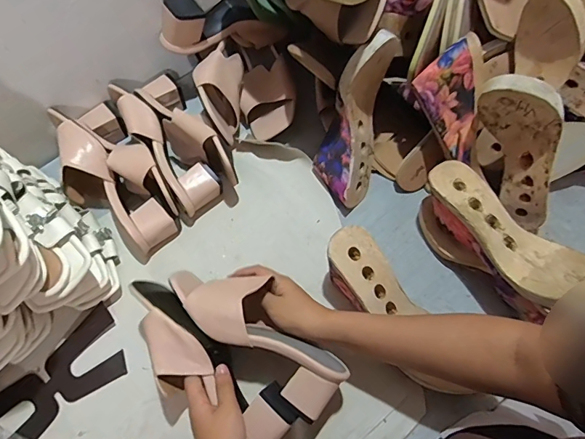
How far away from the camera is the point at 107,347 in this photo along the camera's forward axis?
21.39 inches

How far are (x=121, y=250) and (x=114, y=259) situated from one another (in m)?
0.021

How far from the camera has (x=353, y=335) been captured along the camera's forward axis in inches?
17.47

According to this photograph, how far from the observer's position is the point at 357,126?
0.586 metres

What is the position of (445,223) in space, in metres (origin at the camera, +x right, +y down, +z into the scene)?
(0.202, 0.005, 0.555)

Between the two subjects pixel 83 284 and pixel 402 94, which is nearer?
pixel 83 284

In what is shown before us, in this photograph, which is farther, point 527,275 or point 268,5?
point 268,5

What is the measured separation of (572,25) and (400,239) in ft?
1.073

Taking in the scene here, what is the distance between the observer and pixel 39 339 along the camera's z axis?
0.532 meters

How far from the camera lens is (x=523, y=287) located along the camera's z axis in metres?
0.481

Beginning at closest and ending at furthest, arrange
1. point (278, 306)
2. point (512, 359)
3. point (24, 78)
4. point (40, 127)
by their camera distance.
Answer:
point (512, 359) < point (278, 306) < point (24, 78) < point (40, 127)

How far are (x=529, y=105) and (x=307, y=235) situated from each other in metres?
0.318

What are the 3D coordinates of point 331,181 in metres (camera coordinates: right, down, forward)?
(0.056, -0.055, 0.605)

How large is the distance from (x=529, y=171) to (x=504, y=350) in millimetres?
272

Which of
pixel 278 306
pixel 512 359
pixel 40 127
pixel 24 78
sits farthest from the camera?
pixel 40 127

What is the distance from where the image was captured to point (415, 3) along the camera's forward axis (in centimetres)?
54.2

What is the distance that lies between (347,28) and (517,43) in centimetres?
23.2

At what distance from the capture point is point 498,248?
19.82 inches

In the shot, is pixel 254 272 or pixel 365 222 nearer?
pixel 254 272

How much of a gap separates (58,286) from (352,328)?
334 millimetres

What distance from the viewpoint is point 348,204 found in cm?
60.6

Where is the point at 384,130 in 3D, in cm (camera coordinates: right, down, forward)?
(15.1, -14.5, 68.4)

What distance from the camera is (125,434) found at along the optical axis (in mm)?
499
